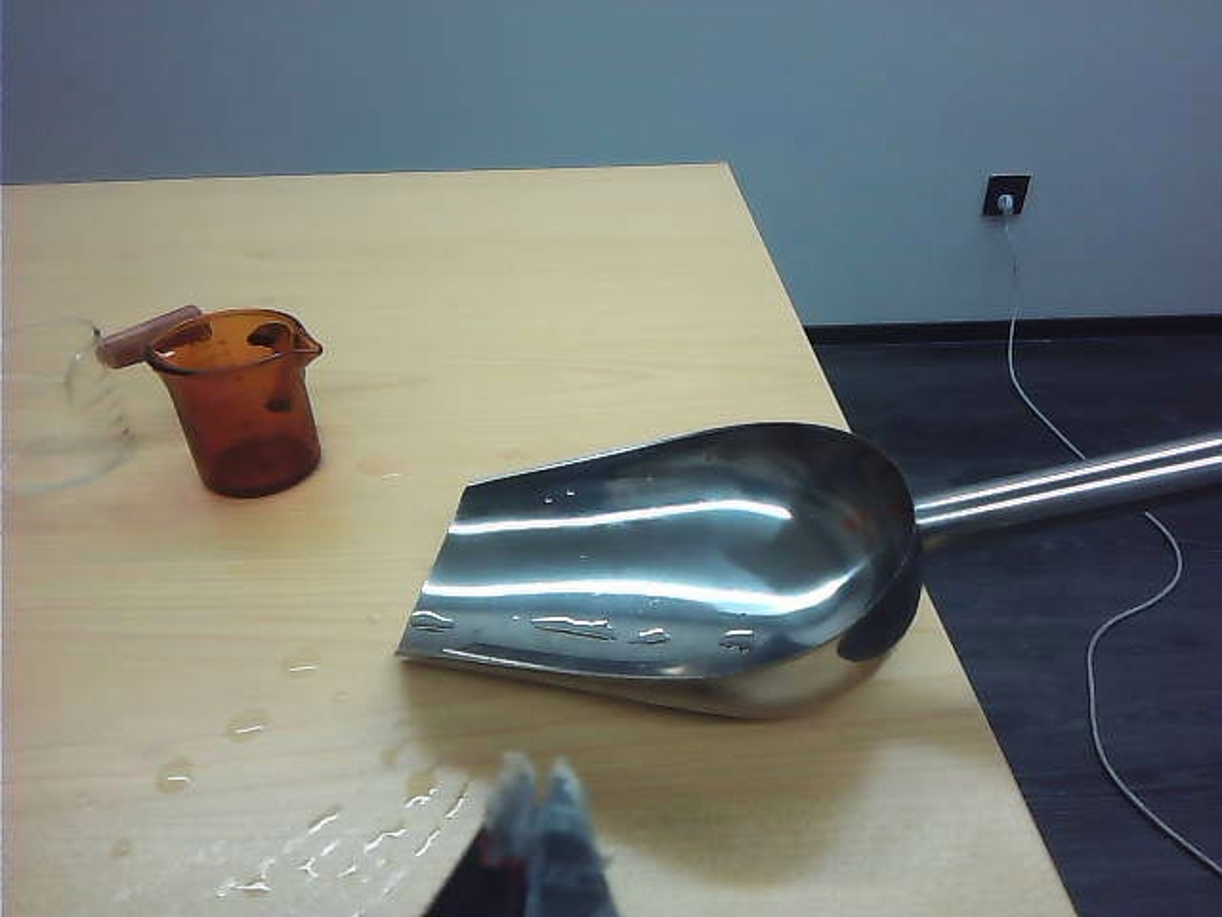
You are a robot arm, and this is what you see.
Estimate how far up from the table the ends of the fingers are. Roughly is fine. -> 13 cm.
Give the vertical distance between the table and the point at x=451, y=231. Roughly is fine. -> 0 cm.
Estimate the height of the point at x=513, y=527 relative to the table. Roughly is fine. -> 2 cm.
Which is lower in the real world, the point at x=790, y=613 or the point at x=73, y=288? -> The point at x=73, y=288.
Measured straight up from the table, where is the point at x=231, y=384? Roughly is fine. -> 5 cm.
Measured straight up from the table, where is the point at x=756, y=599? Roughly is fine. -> 2 cm.
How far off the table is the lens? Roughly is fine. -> 21 cm.
